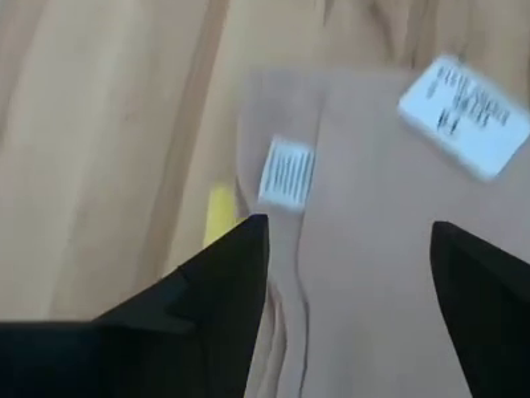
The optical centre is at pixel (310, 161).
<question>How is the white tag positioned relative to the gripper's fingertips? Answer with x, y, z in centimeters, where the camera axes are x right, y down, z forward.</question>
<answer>(5.4, -3.7, 7.1)</answer>
